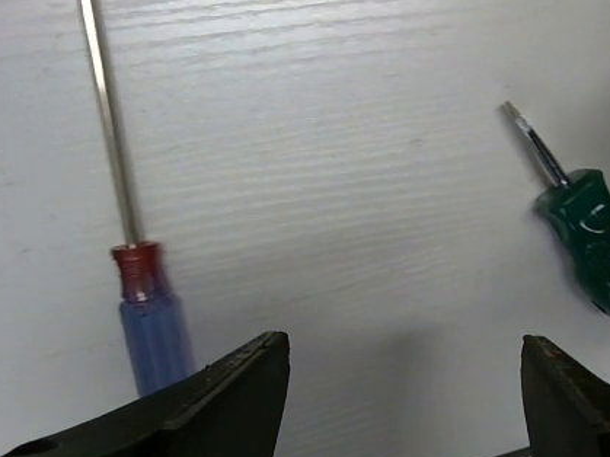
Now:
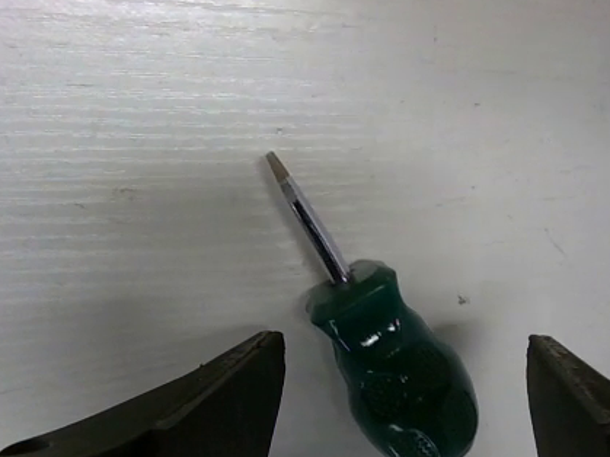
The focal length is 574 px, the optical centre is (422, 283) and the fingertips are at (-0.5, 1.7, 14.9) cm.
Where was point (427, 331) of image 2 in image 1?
out of view
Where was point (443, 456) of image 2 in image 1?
out of view
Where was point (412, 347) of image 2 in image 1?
out of view
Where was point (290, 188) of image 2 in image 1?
[521, 124]
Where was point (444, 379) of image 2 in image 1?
out of view
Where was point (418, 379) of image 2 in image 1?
out of view
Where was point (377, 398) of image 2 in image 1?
[595, 265]
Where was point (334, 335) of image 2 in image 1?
[562, 221]
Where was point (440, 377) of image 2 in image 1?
out of view
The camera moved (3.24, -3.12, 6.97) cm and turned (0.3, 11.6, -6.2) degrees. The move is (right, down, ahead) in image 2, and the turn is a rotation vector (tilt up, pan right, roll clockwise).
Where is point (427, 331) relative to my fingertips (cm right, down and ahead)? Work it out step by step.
In image 1: out of view, so can't triangulate
Estimated depth ≈ 15.6 cm
Right of the camera = (x - centre x) * depth / focal length = (427 - 422) * 15.6 / 574 = 0.1 cm
Down from the camera = (y - centre y) * depth / focal length = (331 - 283) * 15.6 / 574 = 1.3 cm
Offset = (right, down, depth) - fingertips = (0.1, 1.3, 15.6) - (-0.5, 1.7, 14.9) = (0.6, -0.4, 0.7) cm
Would closing now pinch that exact spot? maybe
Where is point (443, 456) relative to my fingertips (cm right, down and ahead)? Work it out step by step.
In image 1: out of view, so can't triangulate
Estimated depth ≈ 15.6 cm
Right of the camera = (x - centre x) * depth / focal length = (443 - 422) * 15.6 / 574 = 0.6 cm
Down from the camera = (y - centre y) * depth / focal length = (456 - 283) * 15.6 / 574 = 4.7 cm
Offset = (right, down, depth) - fingertips = (0.6, 4.7, 15.6) - (-0.5, 1.7, 14.9) = (1.1, 3.0, 0.7) cm
Would closing now pinch that exact spot? no
